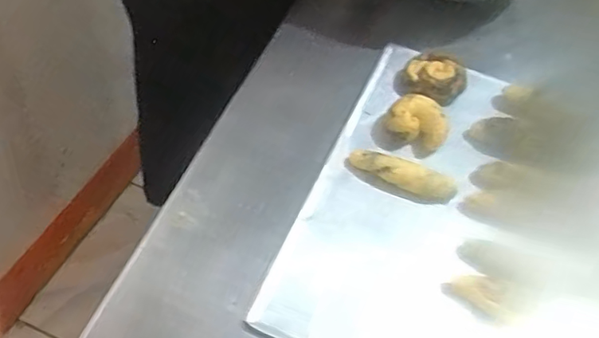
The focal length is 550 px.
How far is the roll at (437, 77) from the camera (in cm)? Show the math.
Edges: (400, 80), (467, 80)
Real size ≈ 6.8 cm
Size in pixels = 467 − 400 = 67 px
Depth = focal length × real size / size in pixels = 550 × 6.8 / 67 = 55.8 cm
